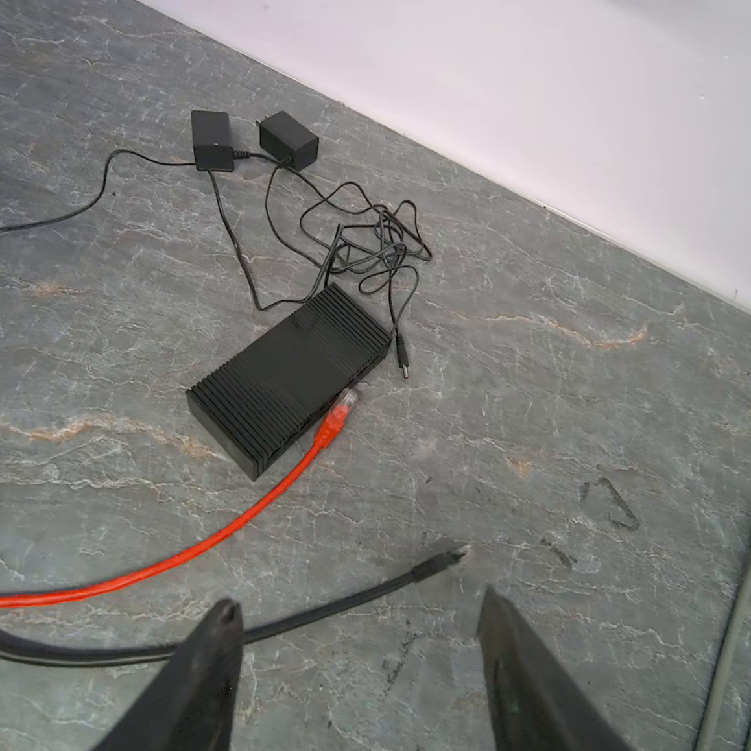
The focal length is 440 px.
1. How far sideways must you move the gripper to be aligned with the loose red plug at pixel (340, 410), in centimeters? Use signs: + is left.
+1.2
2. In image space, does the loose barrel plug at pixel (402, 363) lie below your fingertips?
Nope.
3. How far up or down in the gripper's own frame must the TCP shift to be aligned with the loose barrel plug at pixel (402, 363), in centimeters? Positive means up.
-6.5
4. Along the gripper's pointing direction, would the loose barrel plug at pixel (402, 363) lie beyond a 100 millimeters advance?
Yep.
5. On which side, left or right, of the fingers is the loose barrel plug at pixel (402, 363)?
right
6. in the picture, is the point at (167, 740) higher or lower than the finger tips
Lower.
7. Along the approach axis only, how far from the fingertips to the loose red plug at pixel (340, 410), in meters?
0.211
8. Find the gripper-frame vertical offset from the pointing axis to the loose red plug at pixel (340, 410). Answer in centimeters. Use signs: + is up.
-7.8
